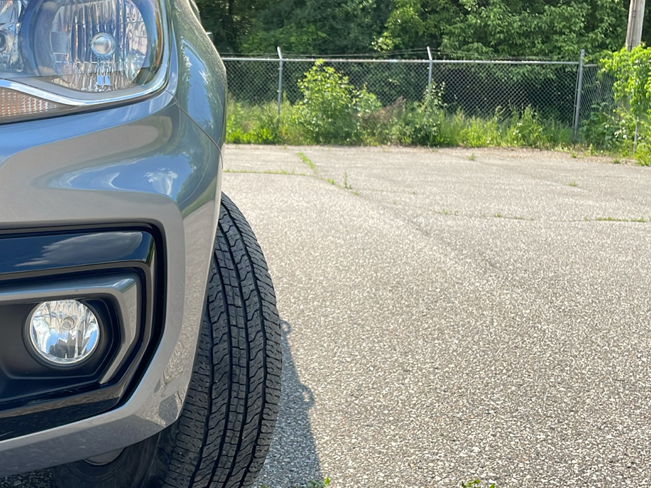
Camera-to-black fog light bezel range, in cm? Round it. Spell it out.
one hundred forty-eight centimetres
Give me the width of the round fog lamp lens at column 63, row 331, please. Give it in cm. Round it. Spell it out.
nine centimetres
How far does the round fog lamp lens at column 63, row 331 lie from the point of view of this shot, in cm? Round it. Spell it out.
one hundred forty-nine centimetres
